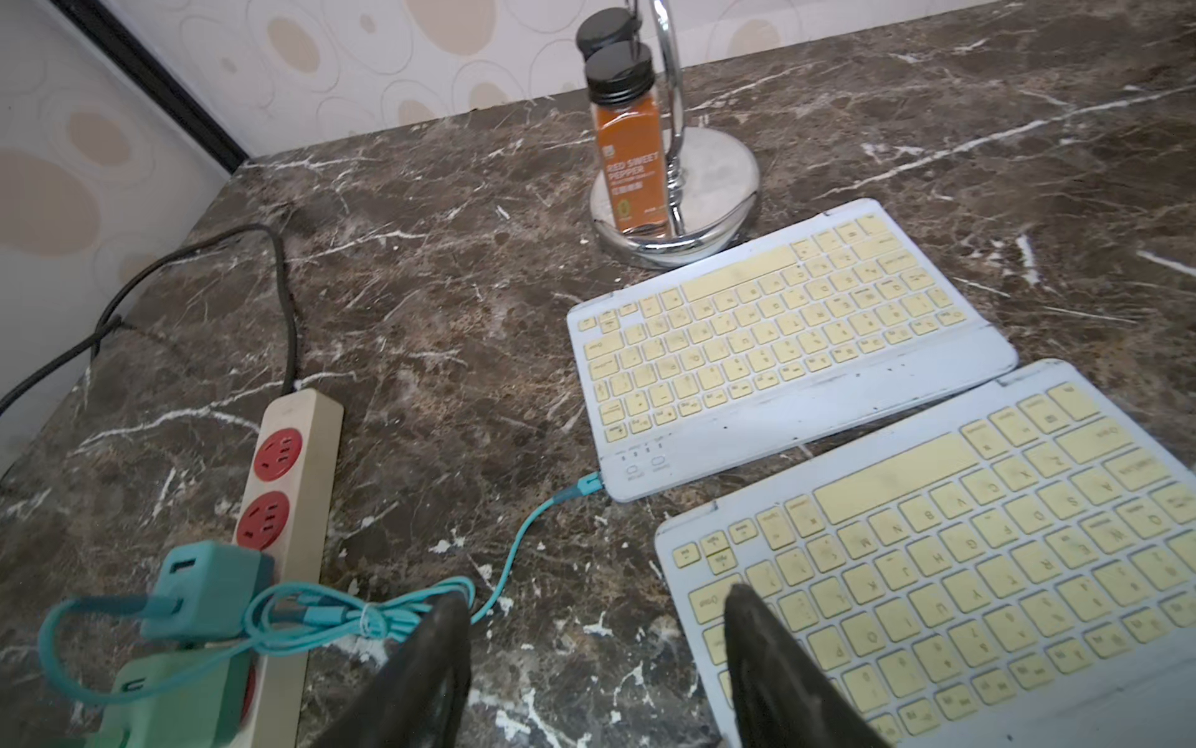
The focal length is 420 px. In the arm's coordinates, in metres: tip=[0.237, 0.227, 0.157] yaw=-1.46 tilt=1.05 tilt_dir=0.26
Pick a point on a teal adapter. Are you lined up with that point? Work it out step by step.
Teal adapter: at (213, 575)
Where the gripper would land if it went straight down: (668, 637)
Offset right in the picture ≈ -0.224 m
Offset up in the picture ≈ 0.023 m
Picture right, in the arm's axes = (cos(yaw), sin(yaw)) = (cos(-1.46), sin(-1.46)) = (0.111, -0.994)
Picture up, in the arm's axes = (-sin(yaw), cos(yaw)) = (0.994, 0.111)
Move = offset right × picture right + offset up × picture up = -0.224 × (0.111, -0.994) + 0.023 × (0.994, 0.111) = (-0.002, 0.225) m
Target = tip + move = (0.237, 0.227) + (-0.002, 0.225) = (0.235, 0.452) m
Distance to move = √((-0.002)² + 0.225²) = 0.225 m
Lined up (within 0.02 m)? 0.225 ≥ 0.02, so no
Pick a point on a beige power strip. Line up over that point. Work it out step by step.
Beige power strip: at (288, 487)
Where the gripper would land if it went straight down: (668, 637)
Offset right in the picture ≈ -0.247 m
Offset up in the picture ≈ 0.081 m
Picture right, in the arm's axes = (cos(yaw), sin(yaw)) = (cos(-1.46), sin(-1.46)) = (0.111, -0.994)
Picture up, in the arm's axes = (-sin(yaw), cos(yaw)) = (0.994, 0.111)
Move = offset right × picture right + offset up × picture up = -0.247 × (0.111, -0.994) + 0.081 × (0.994, 0.111) = (0.053, 0.255) m
Target = tip + move = (0.237, 0.227) + (0.053, 0.255) = (0.290, 0.482) m
Distance to move = √(0.053² + 0.255²) = 0.260 m
Lined up before the move (within 0.02 m)? 0.260 ≥ 0.02, so no
